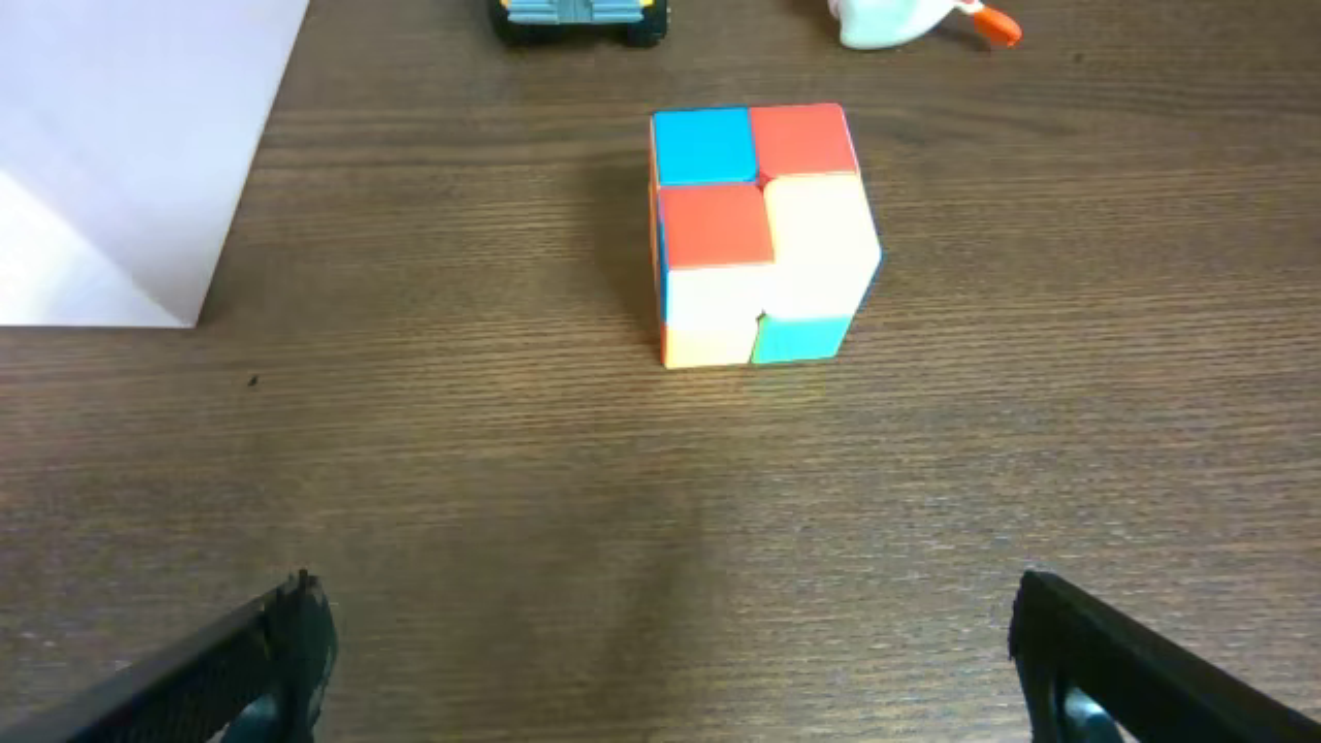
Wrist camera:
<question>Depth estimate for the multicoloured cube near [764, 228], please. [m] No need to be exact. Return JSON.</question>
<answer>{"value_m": 0.15}</answer>
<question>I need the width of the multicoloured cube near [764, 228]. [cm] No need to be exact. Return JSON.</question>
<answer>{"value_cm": 5}</answer>
